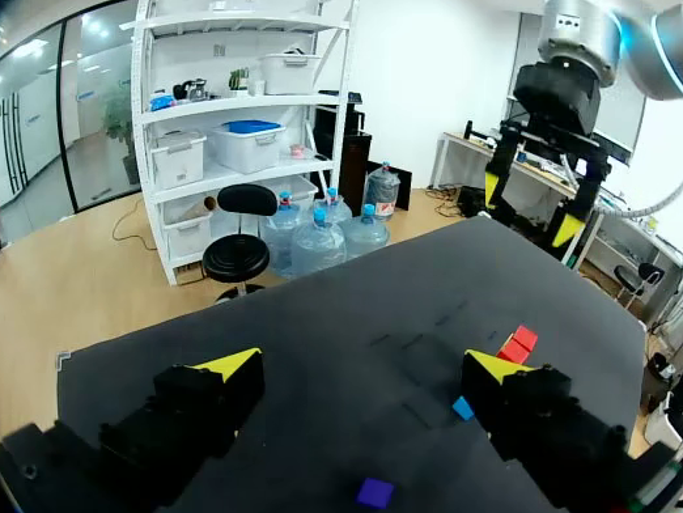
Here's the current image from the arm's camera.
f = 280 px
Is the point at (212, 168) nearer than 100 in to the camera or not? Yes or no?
yes
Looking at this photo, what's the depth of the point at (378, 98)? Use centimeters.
approx. 194.9 cm
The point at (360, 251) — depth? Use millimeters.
approx. 1388 mm
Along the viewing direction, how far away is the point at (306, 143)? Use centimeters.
approx. 187.0 cm
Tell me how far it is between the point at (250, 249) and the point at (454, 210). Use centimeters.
approx. 205.7 cm
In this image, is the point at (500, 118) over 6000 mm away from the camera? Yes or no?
no
